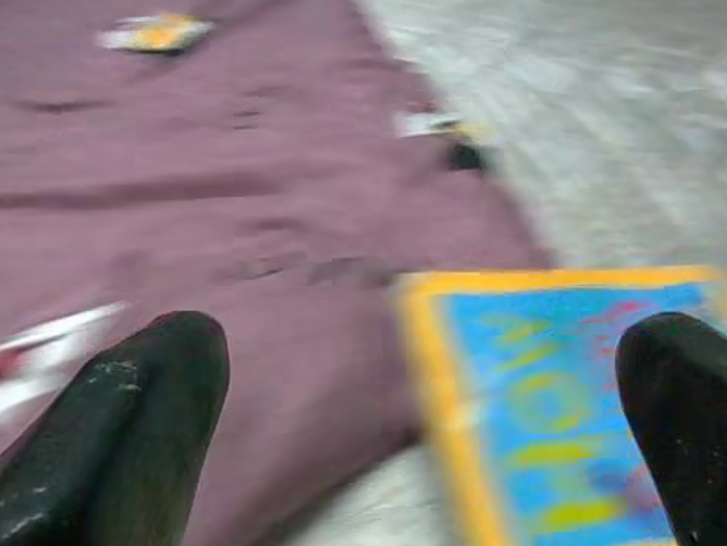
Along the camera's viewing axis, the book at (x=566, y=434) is 10 inches out.
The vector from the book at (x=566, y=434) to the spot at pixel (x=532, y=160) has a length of 11 inches.
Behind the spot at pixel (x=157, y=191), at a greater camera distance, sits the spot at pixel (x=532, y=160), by 4 inches.
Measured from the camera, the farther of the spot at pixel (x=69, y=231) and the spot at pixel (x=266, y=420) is the spot at pixel (x=69, y=231).
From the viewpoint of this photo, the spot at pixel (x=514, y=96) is 23 inches away.
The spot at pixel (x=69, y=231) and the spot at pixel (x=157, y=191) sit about 2 inches from each other.
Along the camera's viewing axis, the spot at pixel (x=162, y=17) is 25 inches out.
